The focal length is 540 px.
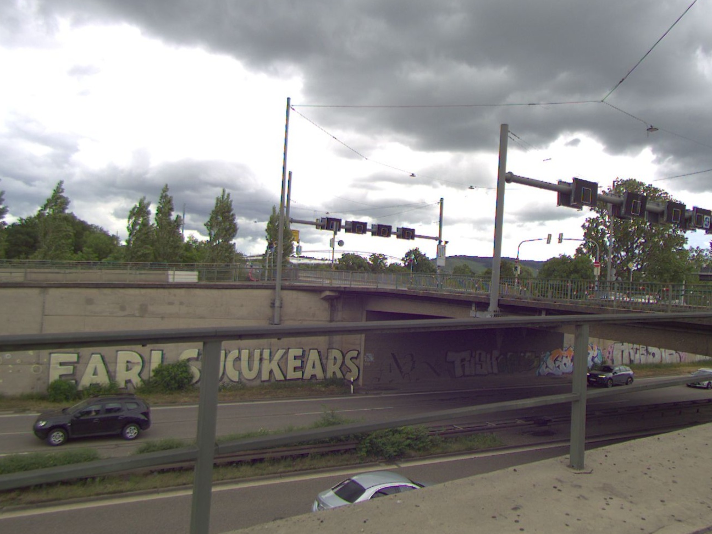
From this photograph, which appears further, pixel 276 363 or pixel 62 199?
pixel 62 199

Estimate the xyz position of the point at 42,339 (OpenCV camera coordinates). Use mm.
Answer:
(-16697, 3710, 29311)

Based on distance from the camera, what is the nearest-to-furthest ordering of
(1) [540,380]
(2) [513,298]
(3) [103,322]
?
1. (2) [513,298]
2. (3) [103,322]
3. (1) [540,380]

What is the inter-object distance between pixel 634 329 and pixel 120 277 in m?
31.9

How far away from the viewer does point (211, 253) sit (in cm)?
4498

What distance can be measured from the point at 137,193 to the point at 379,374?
908 inches

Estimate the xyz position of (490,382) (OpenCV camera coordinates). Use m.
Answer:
(10.19, 8.41, 40.59)

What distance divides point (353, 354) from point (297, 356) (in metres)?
4.41

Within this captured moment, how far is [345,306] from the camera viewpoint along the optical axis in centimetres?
3809

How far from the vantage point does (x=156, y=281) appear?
31949 mm

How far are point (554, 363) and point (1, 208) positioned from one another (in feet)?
157

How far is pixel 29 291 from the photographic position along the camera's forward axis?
29083 mm

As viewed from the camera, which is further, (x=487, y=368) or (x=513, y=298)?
(x=487, y=368)

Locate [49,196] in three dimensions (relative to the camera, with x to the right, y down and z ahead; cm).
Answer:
(-2210, -493, 3974)

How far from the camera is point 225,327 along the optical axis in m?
33.9

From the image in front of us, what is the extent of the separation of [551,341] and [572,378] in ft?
13.8

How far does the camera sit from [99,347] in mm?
30551

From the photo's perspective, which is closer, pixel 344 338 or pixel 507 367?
pixel 344 338

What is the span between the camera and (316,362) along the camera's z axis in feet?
121

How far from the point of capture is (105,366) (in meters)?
30.9

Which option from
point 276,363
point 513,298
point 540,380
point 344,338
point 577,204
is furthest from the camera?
point 540,380

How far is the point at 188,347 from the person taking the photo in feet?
108

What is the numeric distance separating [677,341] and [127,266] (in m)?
32.8
